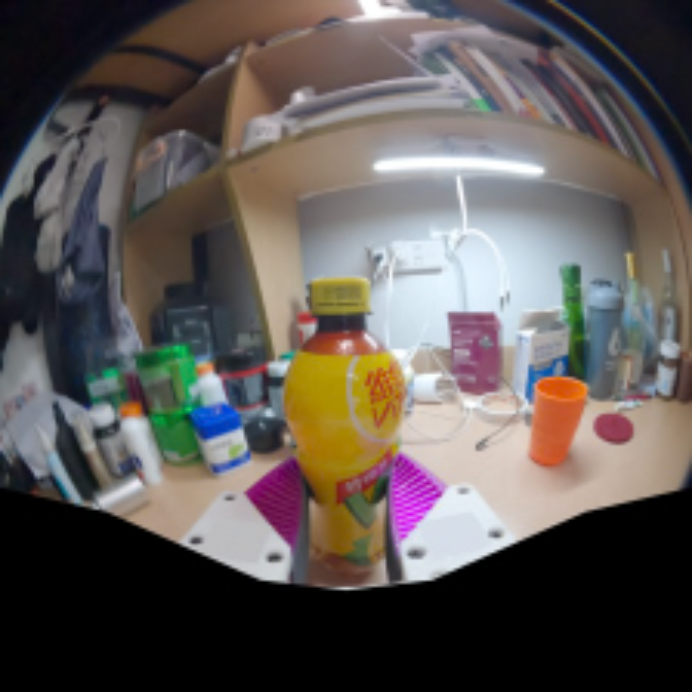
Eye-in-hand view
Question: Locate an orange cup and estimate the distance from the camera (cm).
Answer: (557, 415), 22 cm

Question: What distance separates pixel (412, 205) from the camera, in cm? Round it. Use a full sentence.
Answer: Pixel (412, 205) has a depth from the camera of 63 cm.

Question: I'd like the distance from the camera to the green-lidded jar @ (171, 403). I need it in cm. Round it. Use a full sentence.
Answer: From where the picture was taken, the green-lidded jar @ (171, 403) is about 30 cm away.

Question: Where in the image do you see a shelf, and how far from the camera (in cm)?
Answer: (403, 140), 33 cm

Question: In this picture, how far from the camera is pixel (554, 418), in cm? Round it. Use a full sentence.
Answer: Along the camera's viewing axis, pixel (554, 418) is 22 cm out.

